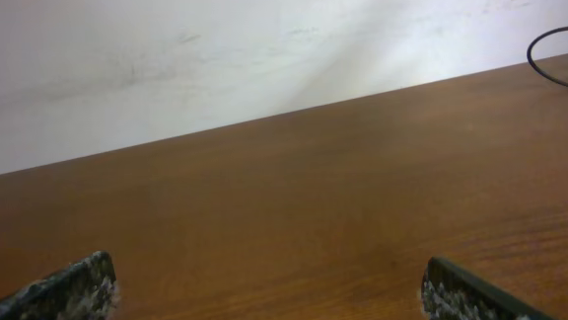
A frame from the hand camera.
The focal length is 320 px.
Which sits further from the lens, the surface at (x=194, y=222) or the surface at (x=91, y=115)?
the surface at (x=91, y=115)

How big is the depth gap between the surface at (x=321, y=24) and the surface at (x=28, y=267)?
7.8 in

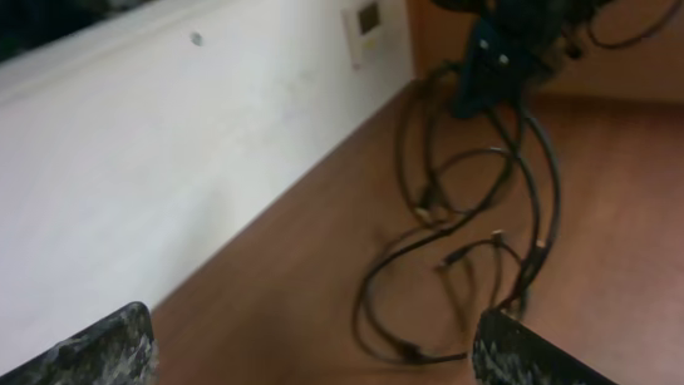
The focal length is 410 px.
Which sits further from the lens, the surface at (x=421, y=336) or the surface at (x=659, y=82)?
the surface at (x=659, y=82)

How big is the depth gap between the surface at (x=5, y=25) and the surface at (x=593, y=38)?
26.8 in

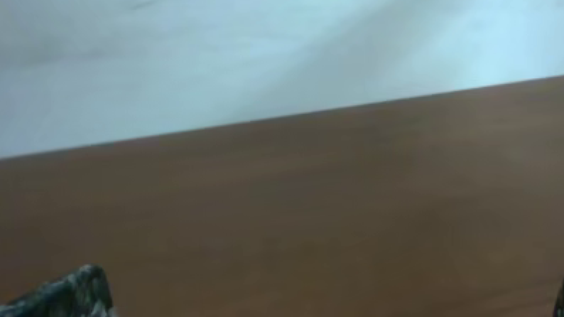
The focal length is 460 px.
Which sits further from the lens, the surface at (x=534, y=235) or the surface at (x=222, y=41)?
the surface at (x=222, y=41)

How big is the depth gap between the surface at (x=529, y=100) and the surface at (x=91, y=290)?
20.5 in

